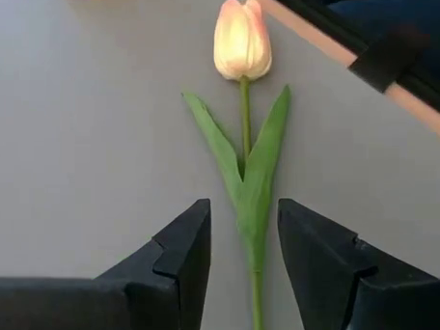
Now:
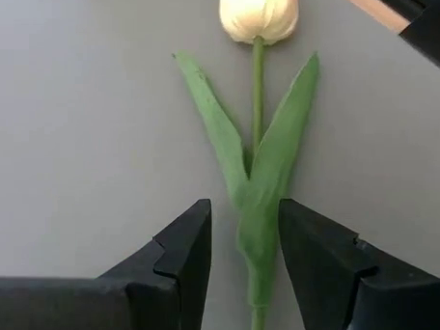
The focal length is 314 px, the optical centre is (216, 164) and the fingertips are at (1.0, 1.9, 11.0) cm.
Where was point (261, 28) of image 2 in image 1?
[245, 69]
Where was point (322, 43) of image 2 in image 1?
[292, 77]
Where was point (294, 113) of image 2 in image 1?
[274, 132]
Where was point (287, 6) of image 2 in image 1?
[263, 52]
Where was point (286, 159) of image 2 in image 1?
[270, 163]
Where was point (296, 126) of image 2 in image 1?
[276, 142]
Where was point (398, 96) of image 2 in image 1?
[350, 114]
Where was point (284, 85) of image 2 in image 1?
[265, 110]
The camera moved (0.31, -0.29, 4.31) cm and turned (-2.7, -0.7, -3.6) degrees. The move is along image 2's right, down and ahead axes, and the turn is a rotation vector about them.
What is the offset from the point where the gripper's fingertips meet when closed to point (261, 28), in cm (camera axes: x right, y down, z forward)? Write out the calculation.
Match in image 1: (245, 69)
Lens distortion: small
Without the rotation = (245, 69) rotated by (2.7, 0.7, 3.6) degrees = (256, 55)
Shift in y = 55 - 28 = 27 px
Pixels from centre = 55 - 164 = -109 px
Depth = (focal length * move down - pixels from centre * move ahead) / shift = (314 * (-0.29) - (-109) * 4.31) / 27 = (-91.06 - (-469.79)) / 27 = 378.73 / 27 = 14.0 cm
Right of the camera = (x - centre x) * depth / focal length = (261 - 216) * 14.0 / 314 = 2.0 cm
Down from the camera = (y - centre y) * depth / focal length = (28 - 164) * 14.0 / 314 = -6.1 cm
Offset = (right, down, depth) - fingertips = (2.0, -6.1, 14.0) - (1.0, 1.9, 11.0) = (1.0, -8.0, 3.0) cm
Would closing now pinch that exact spot? no
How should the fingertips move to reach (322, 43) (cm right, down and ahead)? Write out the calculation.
Match in image 1: (292, 77)
Lens distortion: small
Without the rotation = (292, 77) rotated by (2.7, 0.7, 3.6) degrees = (303, 66)
Shift in y = 66 - 43 = 23 px
Pixels from centre = 66 - 164 = -98 px
Depth = (focal length * move down - pixels from centre * move ahead) / shift = (314 * (-0.29) - (-98) * 4.31) / 23 = (-91.06 - (-422.38)) / 23 = 331.32 / 23 = 14.4 cm
Right of the camera = (x - centre x) * depth / focal length = (322 - 216) * 14.4 / 314 = 4.9 cm
Down from the camera = (y - centre y) * depth / focal length = (43 - 164) * 14.4 / 314 = -5.5 cm
Offset = (right, down, depth) - fingertips = (4.9, -5.5, 14.4) - (1.0, 1.9, 11.0) = (3.9, -7.4, 3.4) cm
Would closing now pinch that exact spot? no
